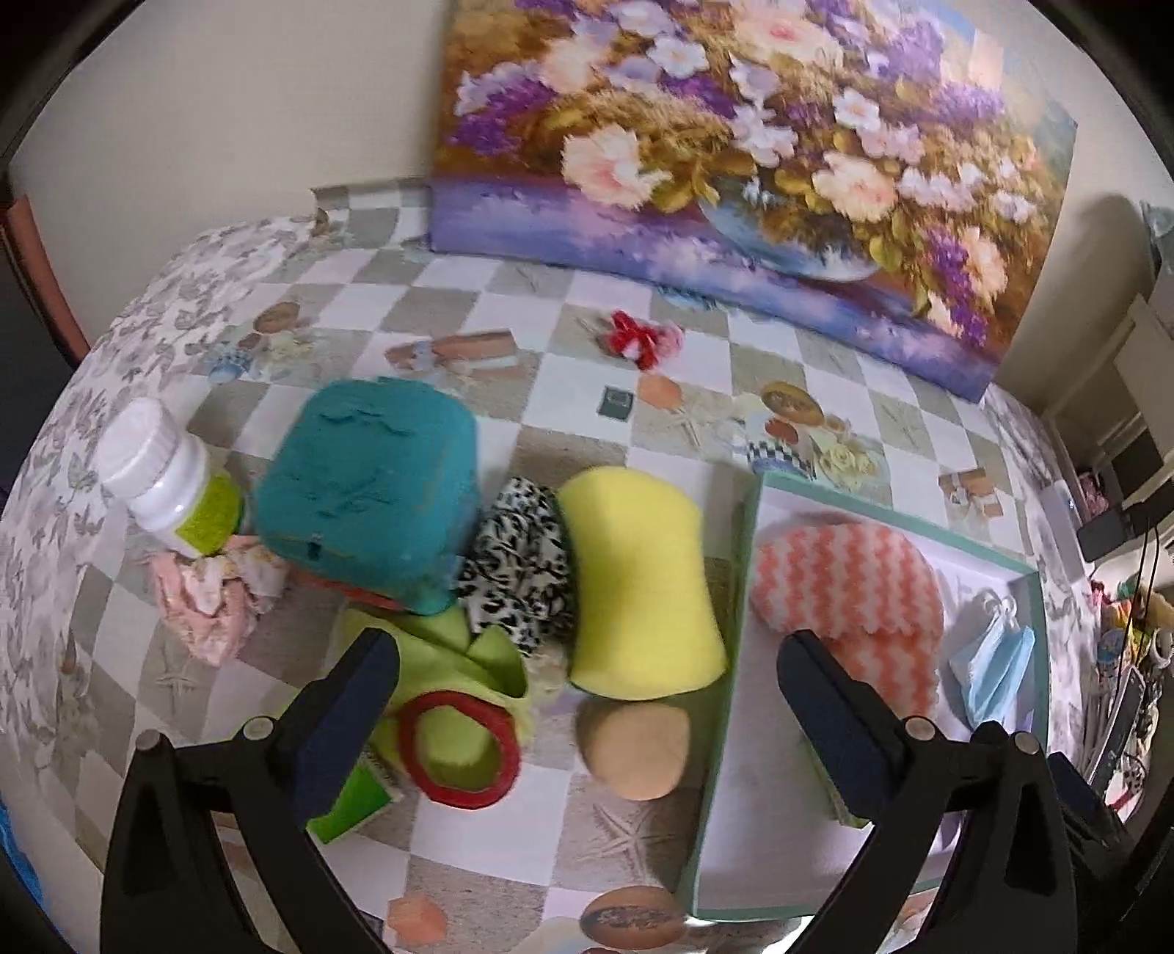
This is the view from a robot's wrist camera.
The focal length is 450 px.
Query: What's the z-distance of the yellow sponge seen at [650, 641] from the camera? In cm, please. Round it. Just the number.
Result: 16
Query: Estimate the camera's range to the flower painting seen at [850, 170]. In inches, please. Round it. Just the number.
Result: 10
